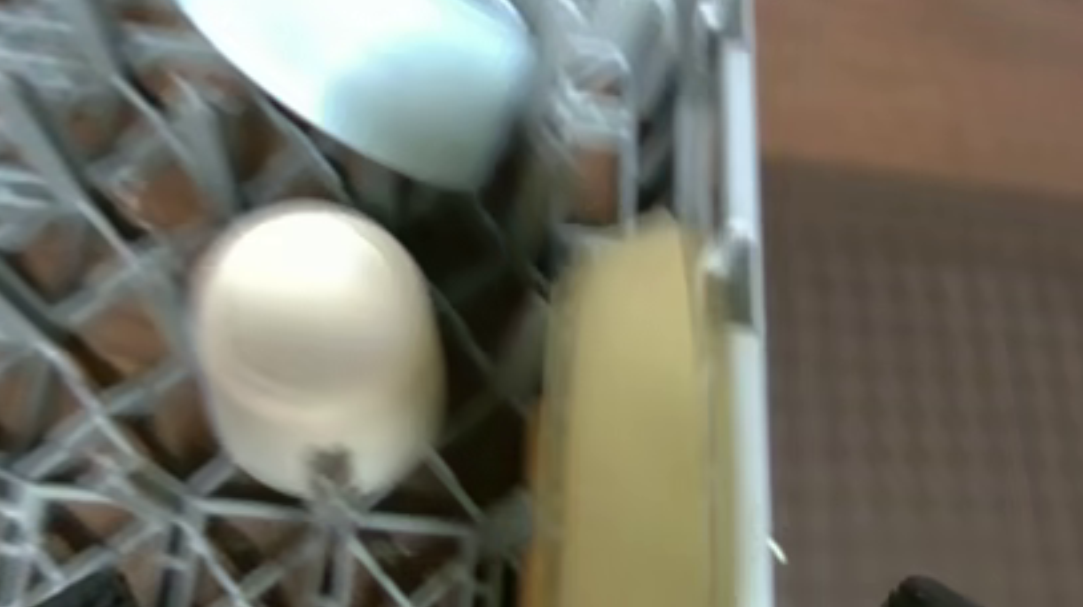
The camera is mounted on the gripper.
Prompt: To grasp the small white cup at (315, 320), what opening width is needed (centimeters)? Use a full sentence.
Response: From the image, the width of the small white cup at (315, 320) is estimated at 5.7 cm.

